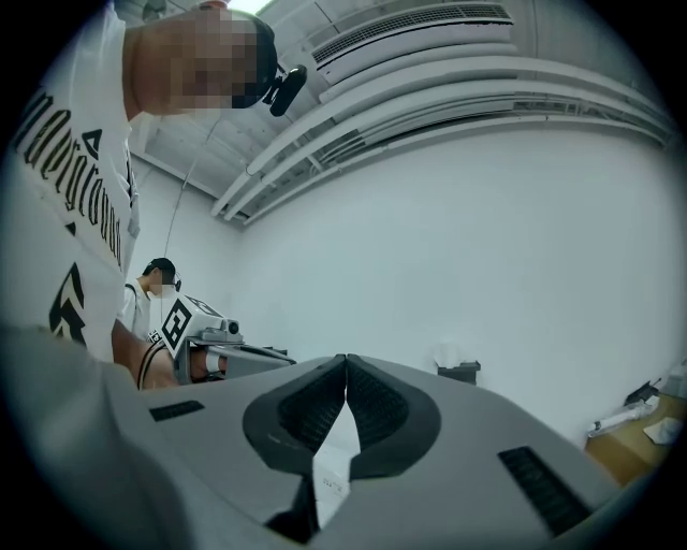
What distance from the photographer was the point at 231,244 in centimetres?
176.5

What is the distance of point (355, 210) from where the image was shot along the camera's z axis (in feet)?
3.48

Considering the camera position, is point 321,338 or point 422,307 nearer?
point 422,307

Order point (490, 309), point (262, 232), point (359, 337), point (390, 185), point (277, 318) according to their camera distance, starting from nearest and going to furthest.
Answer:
point (490, 309), point (359, 337), point (390, 185), point (277, 318), point (262, 232)

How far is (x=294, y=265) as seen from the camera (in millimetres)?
1209

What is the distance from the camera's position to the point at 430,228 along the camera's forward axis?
78.0 cm

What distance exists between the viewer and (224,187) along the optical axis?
1564mm

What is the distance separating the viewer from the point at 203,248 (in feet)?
4.77

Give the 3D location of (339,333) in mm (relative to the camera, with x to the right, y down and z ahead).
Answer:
(-28, 338, 878)

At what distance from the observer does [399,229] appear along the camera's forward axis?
2.845ft

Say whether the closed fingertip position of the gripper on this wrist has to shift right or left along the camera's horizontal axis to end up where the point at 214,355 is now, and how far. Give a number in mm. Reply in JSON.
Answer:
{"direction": "left", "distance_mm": 135}

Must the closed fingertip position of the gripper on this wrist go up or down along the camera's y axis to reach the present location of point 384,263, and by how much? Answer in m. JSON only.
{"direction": "up", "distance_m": 0.106}

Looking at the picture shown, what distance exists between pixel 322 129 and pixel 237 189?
97.5 centimetres

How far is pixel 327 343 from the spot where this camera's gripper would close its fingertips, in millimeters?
870

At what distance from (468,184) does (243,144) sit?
1.90 meters

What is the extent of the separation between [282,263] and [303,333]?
1.984ft

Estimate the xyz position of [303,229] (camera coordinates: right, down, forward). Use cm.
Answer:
(-34.0, -36.2, 127.8)

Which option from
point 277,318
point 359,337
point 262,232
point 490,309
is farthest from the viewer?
point 262,232

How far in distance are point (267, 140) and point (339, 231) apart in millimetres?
1201

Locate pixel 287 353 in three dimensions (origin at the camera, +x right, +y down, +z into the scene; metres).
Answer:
(-0.400, 0.559, 1.023)

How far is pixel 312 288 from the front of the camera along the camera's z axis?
1059 millimetres

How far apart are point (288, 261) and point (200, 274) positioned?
1.10m

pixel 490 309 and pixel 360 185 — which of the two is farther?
pixel 360 185

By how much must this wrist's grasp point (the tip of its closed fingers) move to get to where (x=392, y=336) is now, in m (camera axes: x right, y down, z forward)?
(0.237, 0.253, 0.631)

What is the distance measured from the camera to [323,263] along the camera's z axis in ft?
3.51

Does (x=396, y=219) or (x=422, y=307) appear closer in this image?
(x=422, y=307)

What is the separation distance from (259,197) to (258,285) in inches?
49.84
